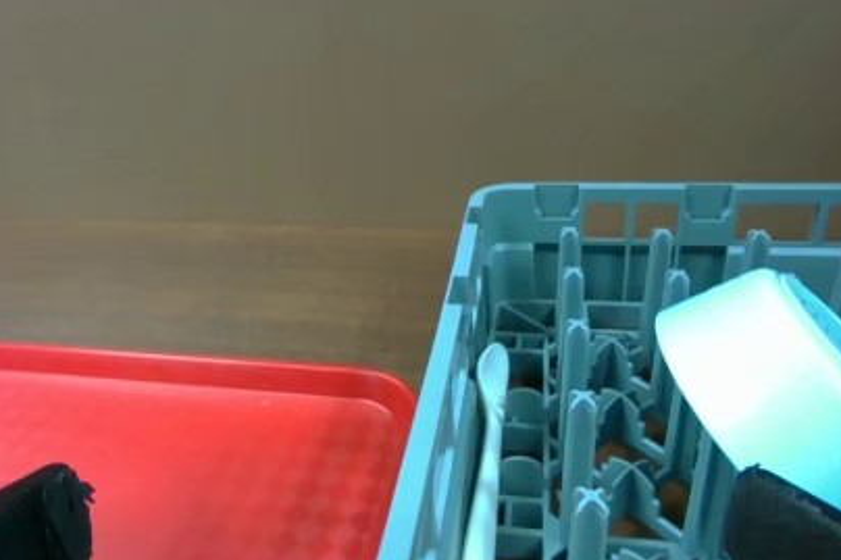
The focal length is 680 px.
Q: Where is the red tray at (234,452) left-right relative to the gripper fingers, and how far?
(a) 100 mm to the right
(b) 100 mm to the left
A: b
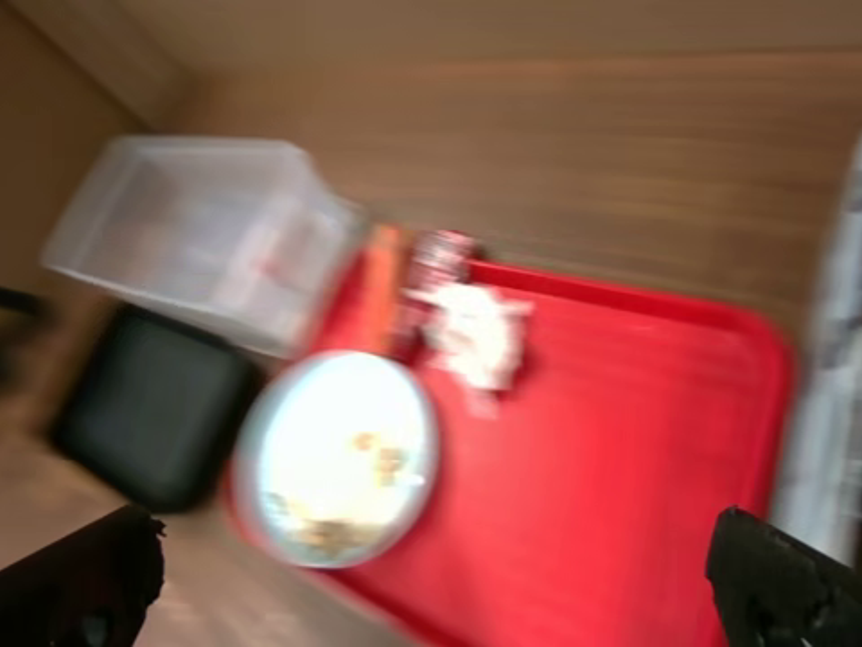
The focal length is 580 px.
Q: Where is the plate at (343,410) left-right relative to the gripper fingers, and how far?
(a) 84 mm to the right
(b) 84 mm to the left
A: b
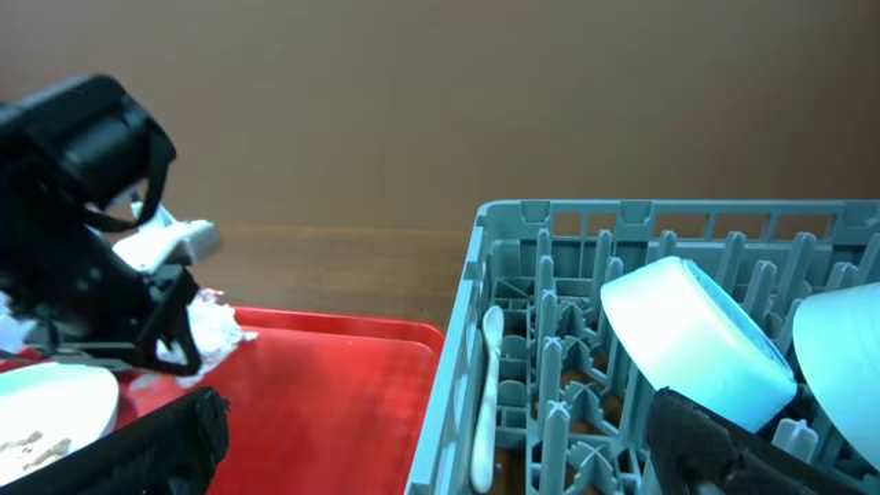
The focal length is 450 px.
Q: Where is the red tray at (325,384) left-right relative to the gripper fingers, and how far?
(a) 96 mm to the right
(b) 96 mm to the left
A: b
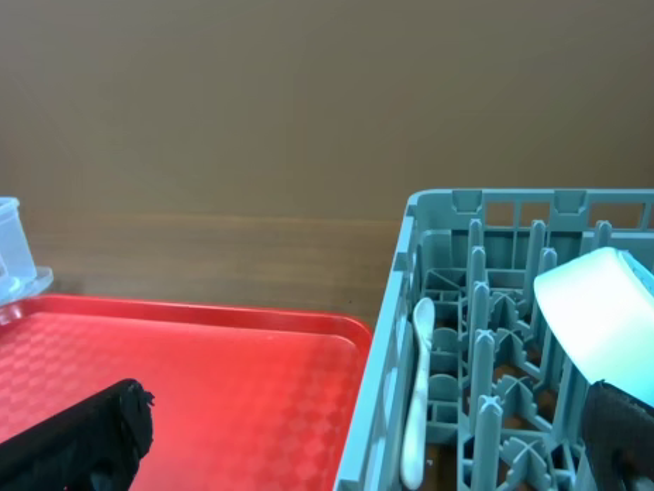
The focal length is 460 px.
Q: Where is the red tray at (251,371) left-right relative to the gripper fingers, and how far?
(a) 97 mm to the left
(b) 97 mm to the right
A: a
